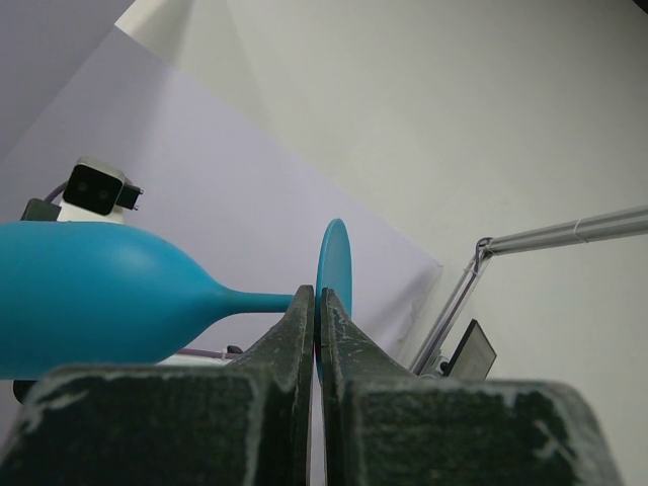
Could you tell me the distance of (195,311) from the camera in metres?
0.175

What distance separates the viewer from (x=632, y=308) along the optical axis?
48.99 inches

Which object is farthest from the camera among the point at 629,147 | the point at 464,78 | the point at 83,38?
the point at 629,147

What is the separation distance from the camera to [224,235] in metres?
0.939

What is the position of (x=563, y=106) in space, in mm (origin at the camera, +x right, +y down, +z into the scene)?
(798, -460, 1301)

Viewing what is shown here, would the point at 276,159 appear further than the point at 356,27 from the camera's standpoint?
No

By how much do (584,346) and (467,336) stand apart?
64.8 centimetres

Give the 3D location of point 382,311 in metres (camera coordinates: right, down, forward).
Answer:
(0.155, 0.173, 1.041)

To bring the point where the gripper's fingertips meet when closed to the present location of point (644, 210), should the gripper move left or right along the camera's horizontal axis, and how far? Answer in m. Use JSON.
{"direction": "right", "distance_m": 0.449}

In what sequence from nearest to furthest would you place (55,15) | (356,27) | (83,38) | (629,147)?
(55,15) → (83,38) → (356,27) → (629,147)

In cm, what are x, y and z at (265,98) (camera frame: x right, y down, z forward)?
(-14.7, -37.7, 101.6)

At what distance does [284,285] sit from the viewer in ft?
3.179

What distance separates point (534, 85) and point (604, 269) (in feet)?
2.069

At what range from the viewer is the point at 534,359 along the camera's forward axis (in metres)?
1.137

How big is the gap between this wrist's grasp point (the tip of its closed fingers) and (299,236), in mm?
849

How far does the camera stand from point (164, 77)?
36.65 inches

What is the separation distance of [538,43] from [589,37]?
23.0 cm

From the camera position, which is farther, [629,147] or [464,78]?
[629,147]

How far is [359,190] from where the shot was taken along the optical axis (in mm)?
1072

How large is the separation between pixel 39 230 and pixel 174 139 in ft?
2.674

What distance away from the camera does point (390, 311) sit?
104.9cm

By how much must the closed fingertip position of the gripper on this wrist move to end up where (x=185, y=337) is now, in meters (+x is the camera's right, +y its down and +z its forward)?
(-0.063, 0.023, 0.029)

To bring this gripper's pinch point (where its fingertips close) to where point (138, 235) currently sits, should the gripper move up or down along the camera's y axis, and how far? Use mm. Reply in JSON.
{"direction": "up", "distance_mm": 24}

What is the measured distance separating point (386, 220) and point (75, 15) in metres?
0.833

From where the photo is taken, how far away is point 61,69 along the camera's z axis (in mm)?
838

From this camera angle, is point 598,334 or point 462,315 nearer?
point 462,315

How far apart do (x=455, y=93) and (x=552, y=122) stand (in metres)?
0.366
